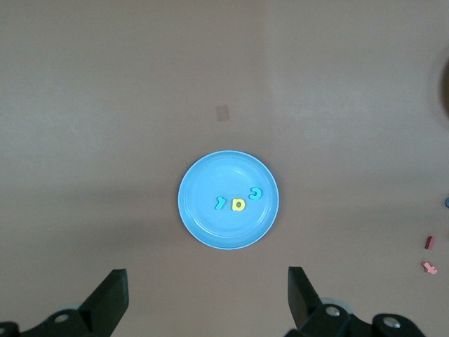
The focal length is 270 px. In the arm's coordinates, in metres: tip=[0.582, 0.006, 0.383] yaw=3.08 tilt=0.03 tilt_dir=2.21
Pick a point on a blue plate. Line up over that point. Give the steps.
Blue plate: at (228, 196)
Spot straight below the gripper: (218, 182)
Error right in the image ≈ 0.019 m
Error up in the image ≈ -0.031 m
Image right, in the arm's axes = (cos(yaw), sin(yaw)) = (cos(3.08), sin(3.08)) = (-0.998, 0.062)
Image up, in the arm's axes = (-sin(yaw), cos(yaw)) = (-0.062, -0.998)
Move = error right × image right + error up × image up = 0.019 × (-0.998, 0.062) + (-0.031) × (-0.062, -0.998) = (-0.017, 0.032) m
Goal = tip + move = (0.582, 0.006) + (-0.017, 0.032) = (0.565, 0.038) m
Length of the move = √((-0.017)² + 0.032²) = 0.036 m
Lined up already (within 0.02 m)? 0.036 ≥ 0.02, so no
